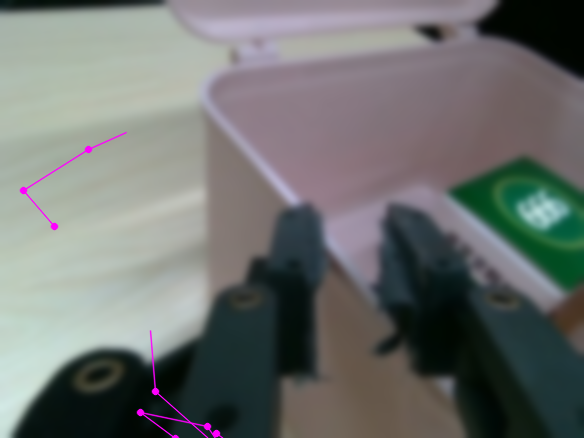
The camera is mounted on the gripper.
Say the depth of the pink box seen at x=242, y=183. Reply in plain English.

The camera is 13.0 cm from the pink box seen at x=242, y=183.

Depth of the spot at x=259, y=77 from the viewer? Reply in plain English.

About 16.8 cm from the camera.

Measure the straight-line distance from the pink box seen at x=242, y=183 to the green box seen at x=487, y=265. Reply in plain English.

That's roughly 14.0 cm.

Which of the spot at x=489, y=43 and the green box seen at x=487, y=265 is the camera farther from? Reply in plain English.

I'd go with the spot at x=489, y=43.

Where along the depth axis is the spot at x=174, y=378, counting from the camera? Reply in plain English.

Looks like 6.7 cm.

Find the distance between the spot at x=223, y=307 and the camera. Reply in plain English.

Looks like 6.8 cm.

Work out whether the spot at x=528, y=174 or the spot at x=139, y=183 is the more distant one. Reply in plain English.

The spot at x=139, y=183 is further.

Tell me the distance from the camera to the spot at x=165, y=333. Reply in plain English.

Its depth is about 21.5 cm.

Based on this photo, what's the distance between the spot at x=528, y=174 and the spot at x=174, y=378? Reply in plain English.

23.6 cm

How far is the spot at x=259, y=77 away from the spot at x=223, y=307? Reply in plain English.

About 12.5 cm.

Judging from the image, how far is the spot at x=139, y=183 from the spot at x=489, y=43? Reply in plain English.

Looks like 25.2 cm.

